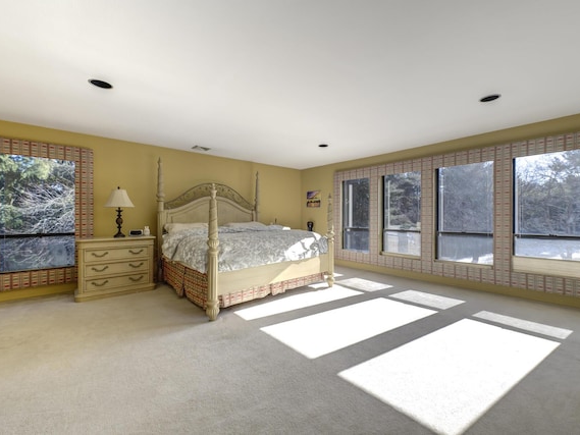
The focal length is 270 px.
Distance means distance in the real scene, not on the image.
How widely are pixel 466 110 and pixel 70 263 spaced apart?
5740mm

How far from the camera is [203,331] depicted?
8.79 ft

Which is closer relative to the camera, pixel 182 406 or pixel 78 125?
pixel 182 406

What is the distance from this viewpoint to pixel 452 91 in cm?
265

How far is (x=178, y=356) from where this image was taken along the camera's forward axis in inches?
86.7

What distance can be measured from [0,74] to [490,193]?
233 inches

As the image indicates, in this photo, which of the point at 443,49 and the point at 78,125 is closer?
the point at 443,49

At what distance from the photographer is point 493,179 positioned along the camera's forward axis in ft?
12.9

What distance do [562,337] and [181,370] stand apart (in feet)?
10.9

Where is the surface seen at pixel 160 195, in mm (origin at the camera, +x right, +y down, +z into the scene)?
(-2181, -378, 4667)

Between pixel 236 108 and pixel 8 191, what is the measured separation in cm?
328

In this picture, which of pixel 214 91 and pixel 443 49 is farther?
pixel 214 91

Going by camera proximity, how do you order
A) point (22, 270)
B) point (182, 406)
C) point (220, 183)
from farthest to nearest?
point (220, 183) → point (22, 270) → point (182, 406)

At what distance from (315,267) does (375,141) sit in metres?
2.31

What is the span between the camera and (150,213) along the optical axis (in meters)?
4.85

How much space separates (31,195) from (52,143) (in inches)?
30.8

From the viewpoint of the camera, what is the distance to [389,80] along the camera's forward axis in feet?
8.10

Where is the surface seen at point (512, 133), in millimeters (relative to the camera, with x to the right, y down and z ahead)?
(3195, -1198, 3784)

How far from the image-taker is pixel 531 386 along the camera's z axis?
5.70 feet

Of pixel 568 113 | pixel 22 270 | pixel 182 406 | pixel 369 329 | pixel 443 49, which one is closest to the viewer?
pixel 182 406

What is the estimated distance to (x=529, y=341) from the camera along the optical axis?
2.36 meters

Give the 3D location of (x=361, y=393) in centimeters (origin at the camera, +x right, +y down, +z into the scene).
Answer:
(46, 112, 171)

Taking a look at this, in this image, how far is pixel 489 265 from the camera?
404cm
